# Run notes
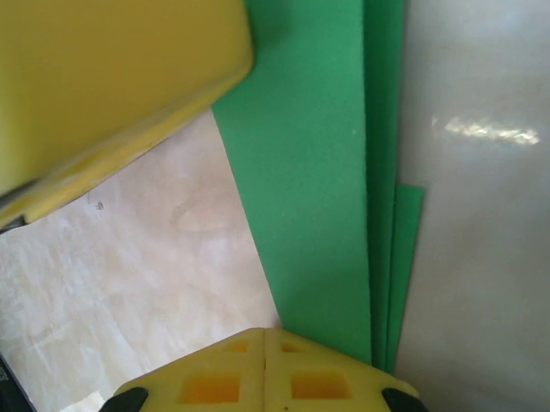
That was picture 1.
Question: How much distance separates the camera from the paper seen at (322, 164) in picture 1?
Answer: 7.3cm

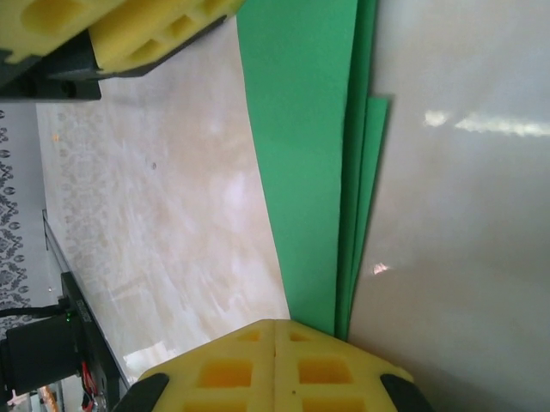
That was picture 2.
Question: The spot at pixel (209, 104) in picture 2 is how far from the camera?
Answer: 11.8cm

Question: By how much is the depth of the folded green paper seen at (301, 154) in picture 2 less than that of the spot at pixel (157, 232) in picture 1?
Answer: 4.2cm

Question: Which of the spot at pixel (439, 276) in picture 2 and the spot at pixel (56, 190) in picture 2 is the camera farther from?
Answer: the spot at pixel (56, 190) in picture 2

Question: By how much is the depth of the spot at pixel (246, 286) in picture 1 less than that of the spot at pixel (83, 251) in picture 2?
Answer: 22.3cm

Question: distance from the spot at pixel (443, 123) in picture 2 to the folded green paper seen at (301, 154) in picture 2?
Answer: 3.2cm

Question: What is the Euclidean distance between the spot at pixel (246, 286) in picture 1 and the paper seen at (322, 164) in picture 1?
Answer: 4.3cm

